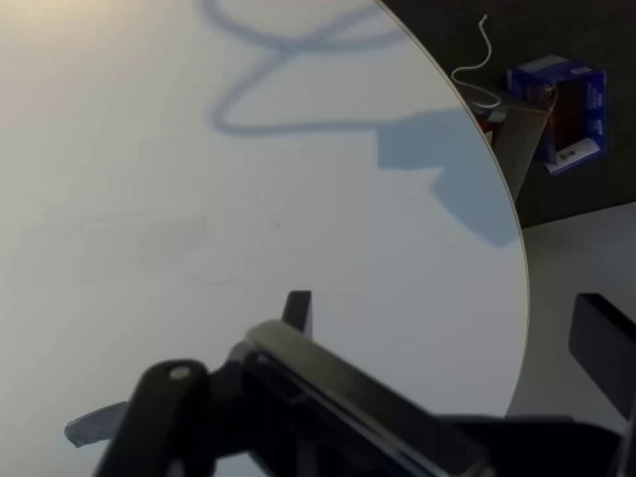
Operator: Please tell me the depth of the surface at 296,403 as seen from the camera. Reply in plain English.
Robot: The surface at 296,403 sits about 9.4 cm away.
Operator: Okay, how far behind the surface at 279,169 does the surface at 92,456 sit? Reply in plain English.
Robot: The surface at 92,456 is farther by 13.2 cm.
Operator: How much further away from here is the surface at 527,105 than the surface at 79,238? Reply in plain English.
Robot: Around 95.8 cm deeper.
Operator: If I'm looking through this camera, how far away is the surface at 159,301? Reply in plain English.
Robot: Close to 38.4 cm.
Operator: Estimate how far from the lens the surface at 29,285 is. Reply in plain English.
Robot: It's about 36.8 cm away.
